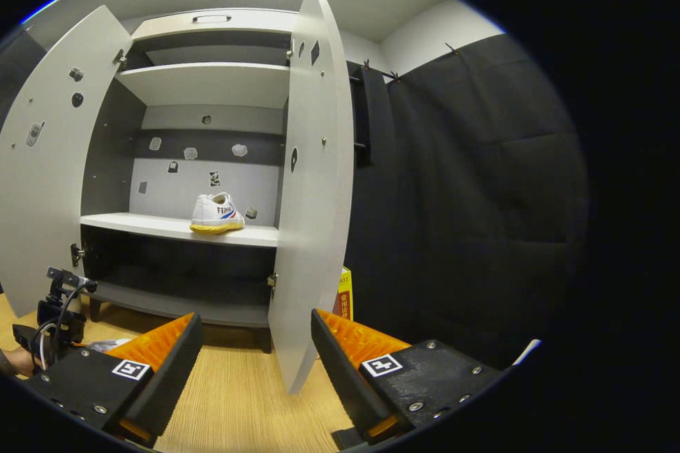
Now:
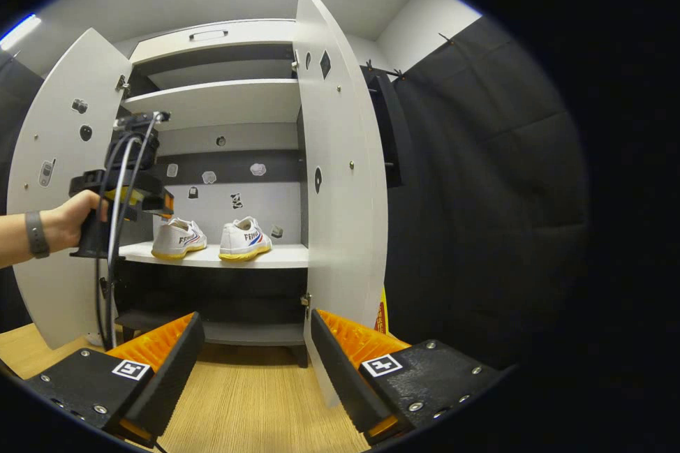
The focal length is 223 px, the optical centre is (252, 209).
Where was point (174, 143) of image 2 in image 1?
[161, 118]
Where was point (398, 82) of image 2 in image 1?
[392, 84]
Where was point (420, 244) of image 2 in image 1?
[393, 241]
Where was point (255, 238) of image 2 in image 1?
[227, 213]
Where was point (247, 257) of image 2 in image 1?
[218, 231]
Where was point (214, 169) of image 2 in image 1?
[196, 146]
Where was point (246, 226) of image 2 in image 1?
[220, 201]
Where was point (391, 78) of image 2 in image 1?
[386, 79]
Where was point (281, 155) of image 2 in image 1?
[263, 138]
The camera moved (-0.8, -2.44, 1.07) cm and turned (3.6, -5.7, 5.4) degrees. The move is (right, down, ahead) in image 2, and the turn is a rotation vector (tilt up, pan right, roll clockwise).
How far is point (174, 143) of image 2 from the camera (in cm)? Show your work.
In image 1: (161, 118)
Lens distortion: too large to triangulate
Depth ≈ 70.9 cm
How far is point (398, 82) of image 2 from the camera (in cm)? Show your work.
In image 1: (392, 84)
Lens distortion: too large to triangulate
Depth ≈ 80.1 cm
